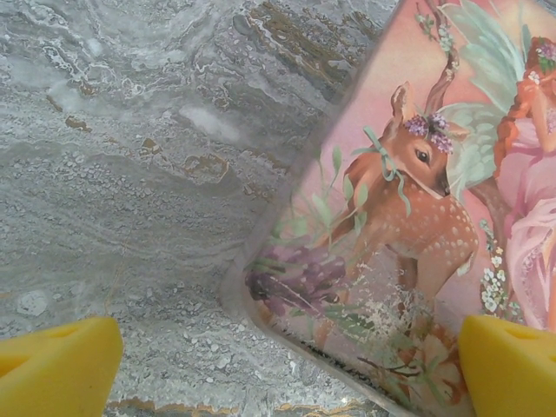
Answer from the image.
I want to know how far pixel 306,334 is from the camera.
Looks like 3.4 in.

Give me the depth of pixel 155,334.
I'd estimate 5.8 in.

Estimate, in the real 3D scene, the distance from pixel 438,254 to pixel 64,121.
Around 6.7 in.

